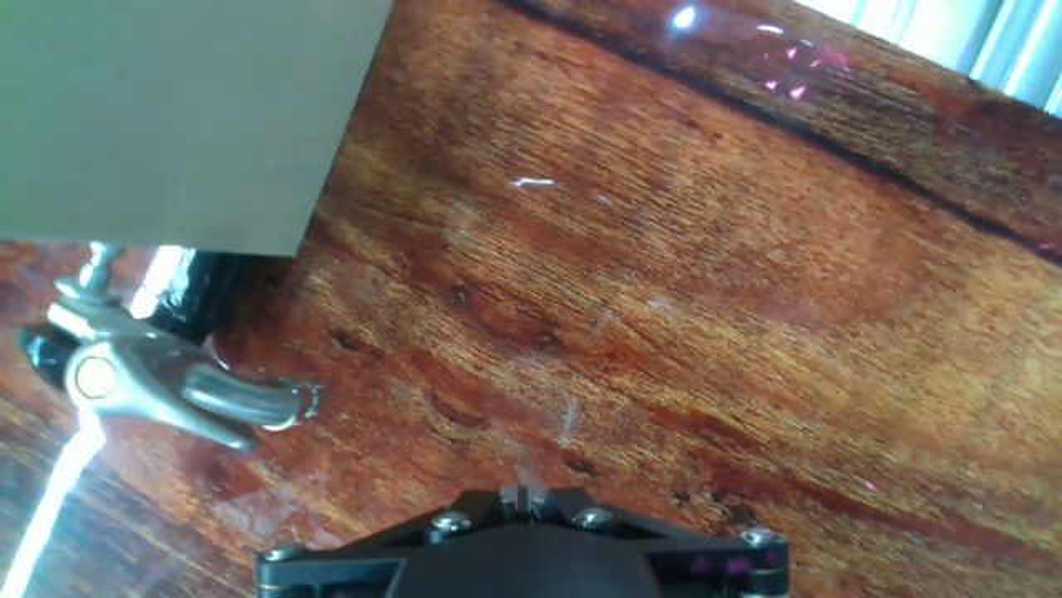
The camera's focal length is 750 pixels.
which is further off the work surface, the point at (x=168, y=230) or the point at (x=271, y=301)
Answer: The point at (x=168, y=230)
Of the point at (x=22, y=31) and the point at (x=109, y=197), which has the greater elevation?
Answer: The point at (x=22, y=31)
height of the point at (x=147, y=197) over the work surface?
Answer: About 14.4 centimetres
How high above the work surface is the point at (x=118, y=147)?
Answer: About 16.9 centimetres
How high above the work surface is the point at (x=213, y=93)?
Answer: About 12.8 centimetres
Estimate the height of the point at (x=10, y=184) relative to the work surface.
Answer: About 20.8 centimetres
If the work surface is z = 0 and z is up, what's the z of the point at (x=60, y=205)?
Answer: About 18.5 centimetres
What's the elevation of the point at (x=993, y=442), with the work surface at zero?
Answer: About 0.0 centimetres
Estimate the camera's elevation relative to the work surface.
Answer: About 40.6 centimetres
